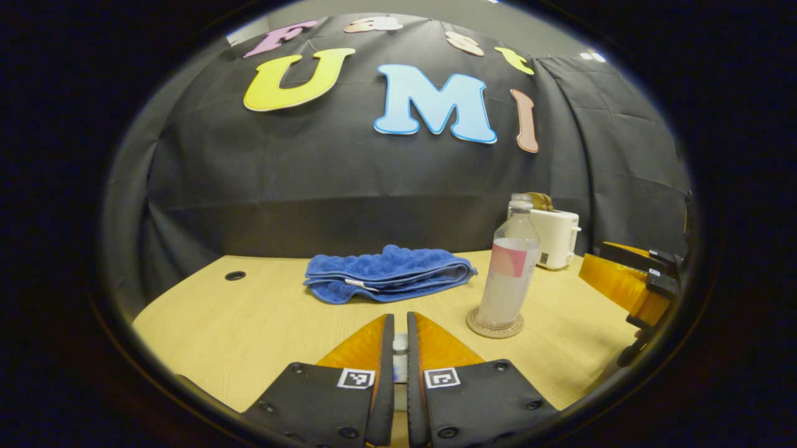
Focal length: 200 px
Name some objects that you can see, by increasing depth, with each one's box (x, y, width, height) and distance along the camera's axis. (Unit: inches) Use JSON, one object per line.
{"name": "clear plastic bottle", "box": [477, 195, 63, 134], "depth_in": 7.7}
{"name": "round woven coaster", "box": [466, 307, 58, 31], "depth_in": 10.1}
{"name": "blue towel", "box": [303, 245, 174, 59], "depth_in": 14.8}
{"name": "colorful letter cutout", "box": [374, 64, 123, 80], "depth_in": 17.5}
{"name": "colorful letter cutout", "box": [510, 89, 29, 64], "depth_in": 21.6}

